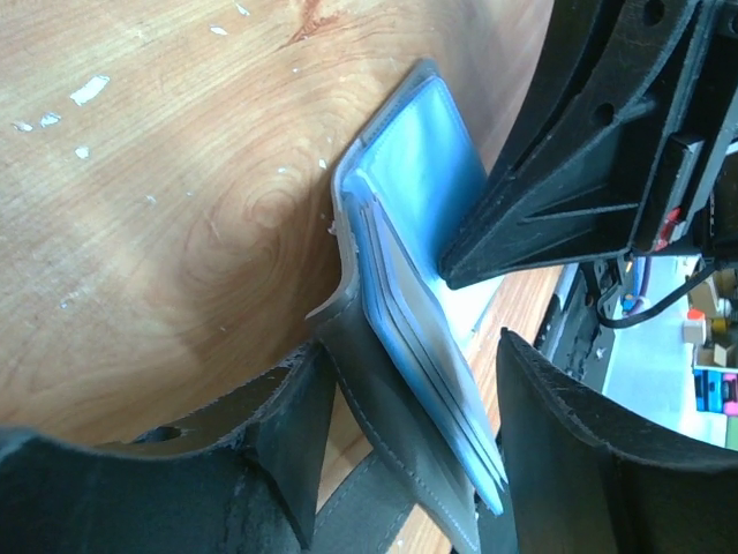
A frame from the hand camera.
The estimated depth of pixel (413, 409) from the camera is 148 millimetres.
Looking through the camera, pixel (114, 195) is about 113 millimetres away.
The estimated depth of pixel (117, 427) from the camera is 112 millimetres.
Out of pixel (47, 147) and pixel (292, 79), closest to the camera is pixel (47, 147).
